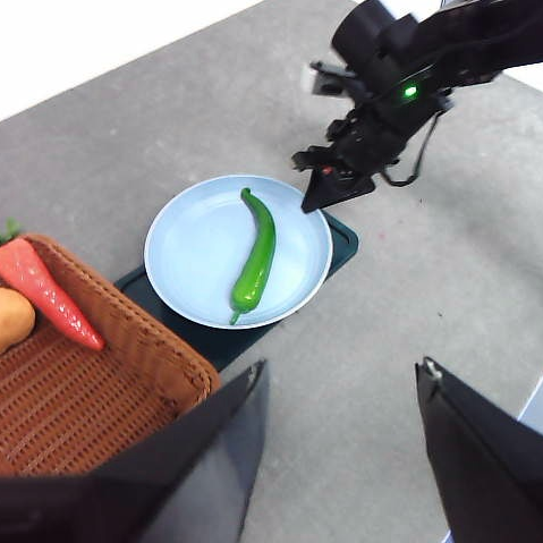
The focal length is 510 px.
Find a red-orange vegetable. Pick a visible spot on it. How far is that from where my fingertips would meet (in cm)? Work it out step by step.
Where the fingertips would meet: at (344, 375), depth ≈ 13.3 cm
Red-orange vegetable: at (48, 291), depth ≈ 50.6 cm
Forward = object depth - fingertip depth = 50.6 - 13.3 = 37.3 cm
Right of the fingertips ≈ -29.0 cm
Down from the fingertips ≈ -0.7 cm
Distance = √(forward² + right² + down²) = √(37.3² + (-29.0)² + (-0.7)²) = 47.3 cm
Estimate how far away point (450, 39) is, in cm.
42.1
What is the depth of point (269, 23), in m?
0.958
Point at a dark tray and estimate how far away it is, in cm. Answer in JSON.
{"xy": [342, 237], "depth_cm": 65.5}
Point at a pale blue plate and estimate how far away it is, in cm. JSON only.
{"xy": [191, 242], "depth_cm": 62.9}
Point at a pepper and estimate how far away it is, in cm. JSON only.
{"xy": [254, 257], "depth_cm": 59.9}
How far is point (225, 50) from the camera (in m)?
0.892
